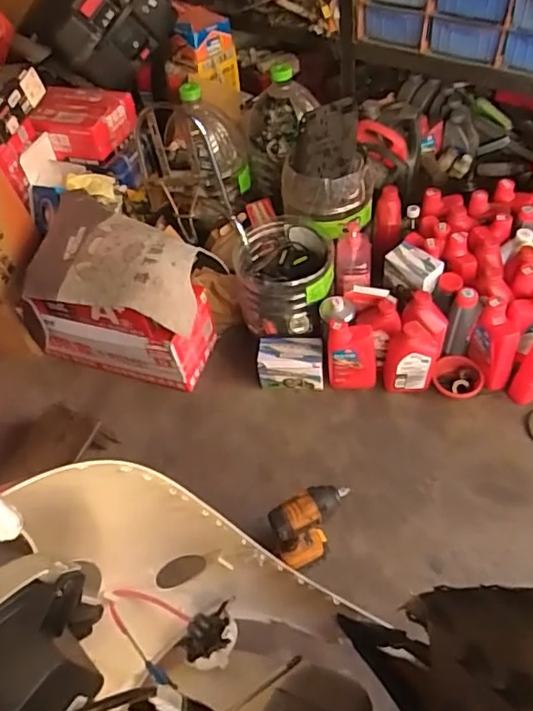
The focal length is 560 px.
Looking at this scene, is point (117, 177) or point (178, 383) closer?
point (178, 383)

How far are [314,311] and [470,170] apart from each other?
88.5 centimetres

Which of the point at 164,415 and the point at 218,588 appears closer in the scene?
the point at 218,588

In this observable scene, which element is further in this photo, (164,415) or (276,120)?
(276,120)

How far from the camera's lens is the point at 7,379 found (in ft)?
5.41

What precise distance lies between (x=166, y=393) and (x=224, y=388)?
0.17 metres

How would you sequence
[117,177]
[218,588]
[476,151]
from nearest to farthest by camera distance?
[218,588] → [117,177] → [476,151]

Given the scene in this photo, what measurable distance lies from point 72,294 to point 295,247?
60.2 centimetres

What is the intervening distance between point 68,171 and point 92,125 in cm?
16.5

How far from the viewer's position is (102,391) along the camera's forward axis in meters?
1.59

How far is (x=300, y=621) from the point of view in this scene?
2.522 feet

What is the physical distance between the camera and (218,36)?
6.138ft

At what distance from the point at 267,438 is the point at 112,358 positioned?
0.48 meters

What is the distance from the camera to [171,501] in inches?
20.81

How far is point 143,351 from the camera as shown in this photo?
4.686 ft

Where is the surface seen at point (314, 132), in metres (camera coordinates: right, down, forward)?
(0.128, -0.600, 1.467)

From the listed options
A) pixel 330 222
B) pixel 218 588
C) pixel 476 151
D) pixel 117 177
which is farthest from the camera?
pixel 476 151

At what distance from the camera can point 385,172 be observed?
1.66 meters

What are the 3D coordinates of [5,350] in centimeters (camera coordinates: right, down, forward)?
(-77.5, -1.6, 164.3)

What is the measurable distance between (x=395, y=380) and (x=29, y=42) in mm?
1495

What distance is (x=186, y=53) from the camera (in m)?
1.81

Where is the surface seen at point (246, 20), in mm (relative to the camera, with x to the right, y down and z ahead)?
(-70, -1183, 1901)

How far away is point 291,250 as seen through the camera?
1.53 m
